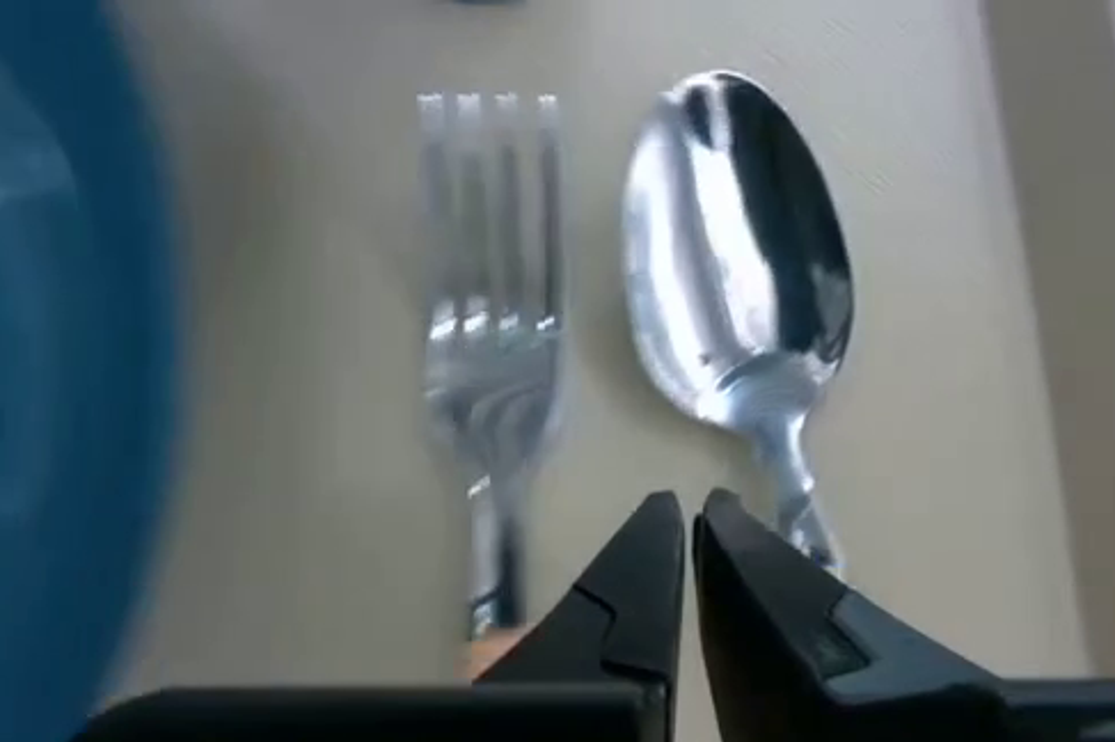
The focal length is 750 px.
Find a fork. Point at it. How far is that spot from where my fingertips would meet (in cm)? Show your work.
Where the fingertips would meet: at (704, 538), depth ≈ 10.9 cm
Fork: at (486, 392), depth ≈ 13.2 cm
Ahead = object depth - fingertip depth = 13.2 - 10.9 = 2.3 cm
Right of the fingertips ≈ -3.6 cm
Down from the fingertips ≈ -2.2 cm
Total distance = √(ahead² + right² + down²) = √(2.3² + (-3.6)² + (-2.2)²) = 4.8 cm
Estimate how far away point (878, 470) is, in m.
0.147
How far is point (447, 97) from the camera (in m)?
0.149
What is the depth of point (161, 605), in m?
0.129
